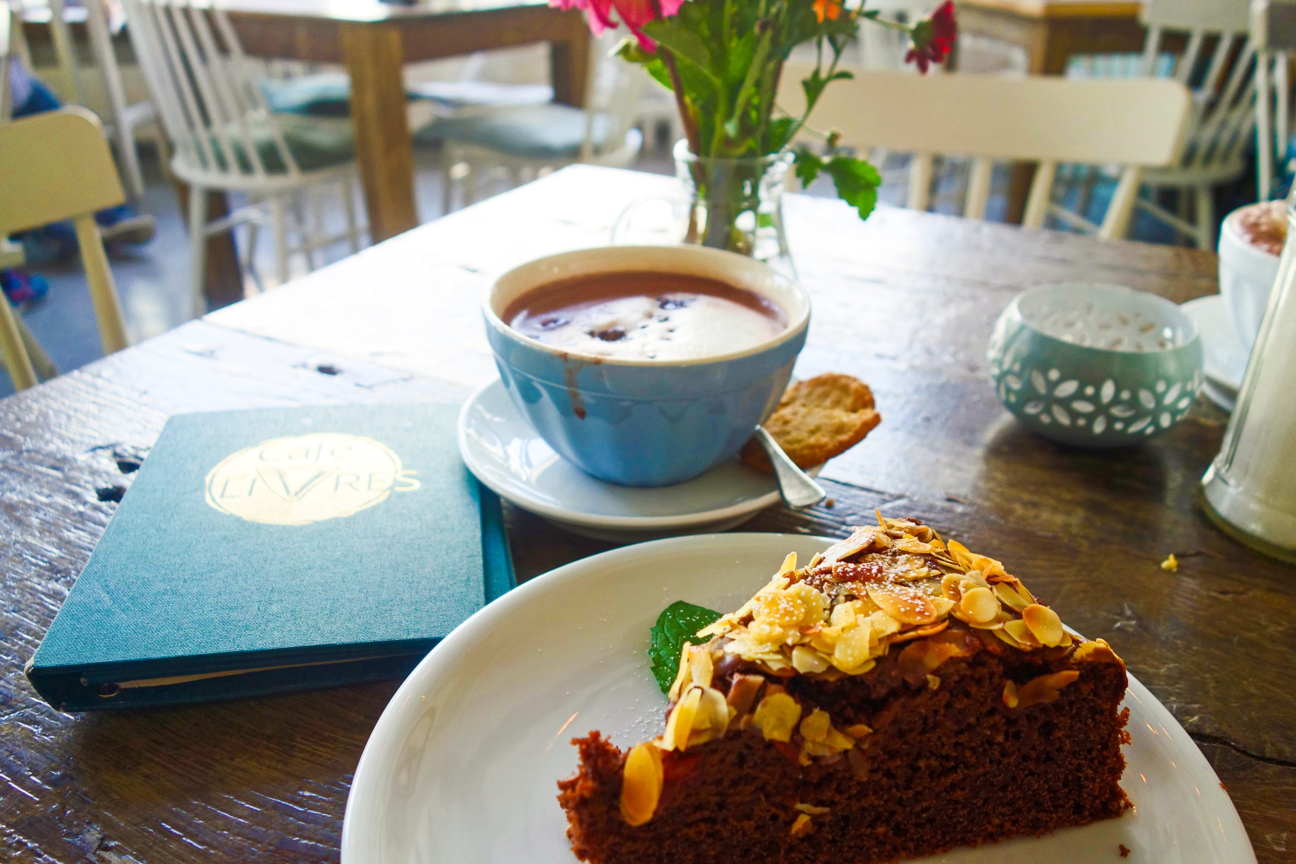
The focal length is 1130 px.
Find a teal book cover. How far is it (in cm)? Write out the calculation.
Location: (276, 559)
Opposite edges: (28, 667), (482, 489)
Size in pixels = sqrt((482 - 28)**2 + (667 - 489)**2) = 488 px
True size ~ 18.1 cm
Distance = focal length * true size / size in pixels = 1130 * 18.1 / 488 = 41.9 cm
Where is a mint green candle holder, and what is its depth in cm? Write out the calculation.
Location: (1095, 363)
Opposite edges: (986, 353), (1199, 373)
Size in pixels = sqrt((1199 - 986)**2 + (373 - 353)**2) = 214 px
True size ~ 9.7 cm
Distance = focal length * true size / size in pixels = 1130 * 9.7 / 214 = 51.2 cm
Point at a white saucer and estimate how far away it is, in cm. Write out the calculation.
Location: (591, 496)
Opposite edges: (459, 445), (755, 515)
Size in pixels = sqrt((755 - 459)**2 + (515 - 445)**2) = 304 px
True size ~ 12.6 cm
Distance = focal length * true size / size in pixels = 1130 * 12.6 / 304 = 46.8 cm
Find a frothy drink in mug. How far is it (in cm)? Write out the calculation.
Location: (647, 316)
Opposite edges: (504, 311), (787, 319)
Size in pixels = sqrt((787 - 504)**2 + (319 - 311)**2) = 283 px
True size ~ 12.0 cm
Distance = focal length * true size / size in pixels = 1130 * 12.0 / 283 = 47.9 cm
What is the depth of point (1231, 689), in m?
0.403
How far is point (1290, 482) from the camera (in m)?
0.454
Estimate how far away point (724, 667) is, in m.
0.348
